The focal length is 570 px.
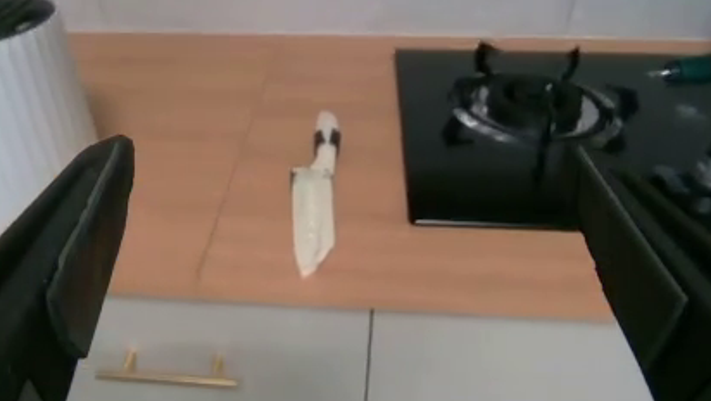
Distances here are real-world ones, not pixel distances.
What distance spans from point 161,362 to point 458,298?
308 mm

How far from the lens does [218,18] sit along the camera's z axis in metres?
0.940

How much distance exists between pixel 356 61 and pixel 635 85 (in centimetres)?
39.0

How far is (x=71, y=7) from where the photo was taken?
931 millimetres

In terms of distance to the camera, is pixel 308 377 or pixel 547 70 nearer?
pixel 308 377

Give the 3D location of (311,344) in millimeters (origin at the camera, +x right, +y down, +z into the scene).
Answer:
(-44, 138, 546)

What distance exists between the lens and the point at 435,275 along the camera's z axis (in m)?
0.509

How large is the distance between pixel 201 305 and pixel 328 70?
45.9 cm

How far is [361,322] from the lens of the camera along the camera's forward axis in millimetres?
522

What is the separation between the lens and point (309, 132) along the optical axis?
2.271ft

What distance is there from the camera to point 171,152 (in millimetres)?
647

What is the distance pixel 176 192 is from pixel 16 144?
0.167m

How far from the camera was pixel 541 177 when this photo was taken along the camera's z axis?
627 mm

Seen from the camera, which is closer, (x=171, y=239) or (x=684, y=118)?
(x=171, y=239)

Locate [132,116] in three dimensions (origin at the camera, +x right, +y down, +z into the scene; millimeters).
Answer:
(-291, -108, 707)

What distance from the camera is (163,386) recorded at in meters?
0.605

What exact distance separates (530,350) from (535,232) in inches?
4.27

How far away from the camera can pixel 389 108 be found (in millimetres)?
742

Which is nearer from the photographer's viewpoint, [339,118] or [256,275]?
[256,275]

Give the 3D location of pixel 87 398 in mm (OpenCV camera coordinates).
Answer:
(-301, 222, 620)

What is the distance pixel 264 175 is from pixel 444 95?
285mm
